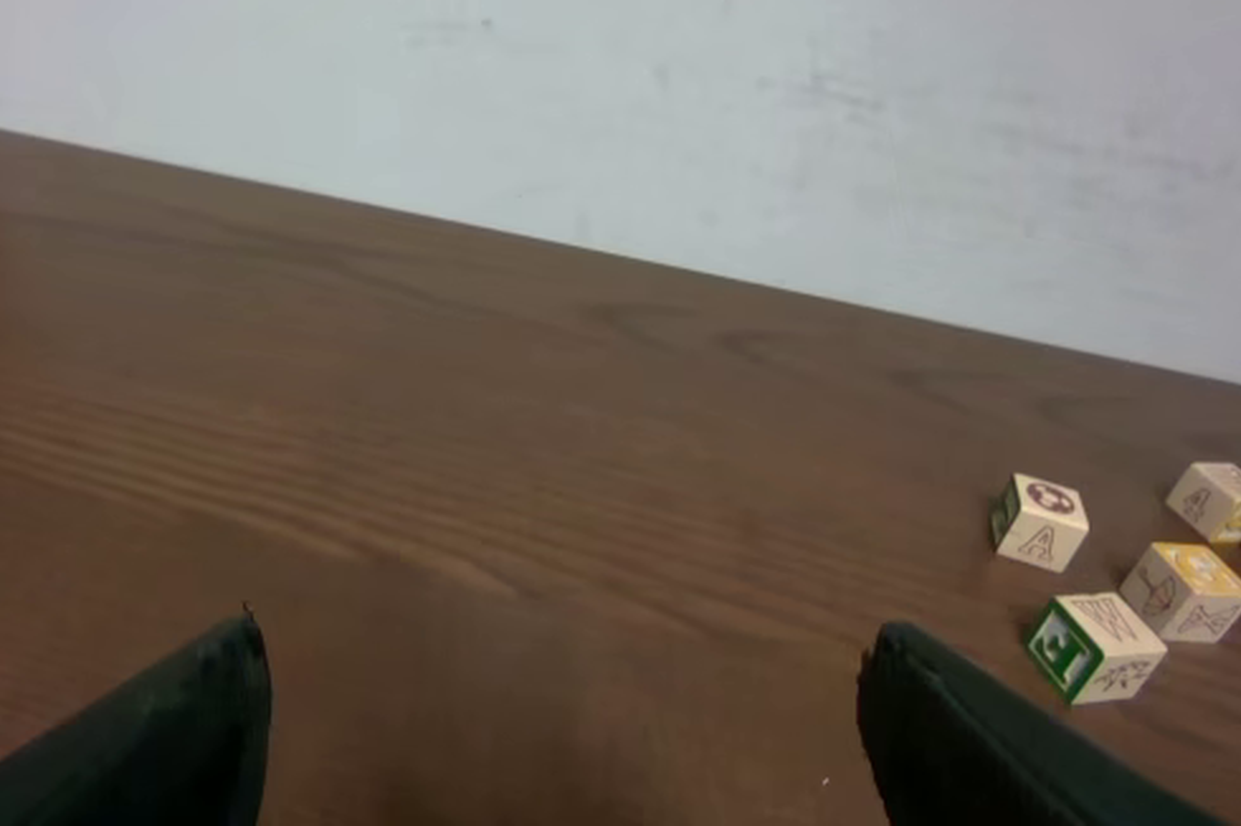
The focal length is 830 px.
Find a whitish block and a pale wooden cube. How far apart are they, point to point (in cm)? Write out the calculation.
Whitish block: at (1037, 518), depth ≈ 37.2 cm
Pale wooden cube: at (1184, 589), depth ≈ 34.6 cm
Offset across the image ≈ 5.5 cm
Depth offset = 37.2 − 34.6 = 2.6 cm
Total distance = √(offset across the image² + depth offset²) = √(5.5² + 2.6²) = 6.1 cm
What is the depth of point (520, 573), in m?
0.334
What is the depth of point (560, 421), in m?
0.427
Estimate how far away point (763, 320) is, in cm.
56.4
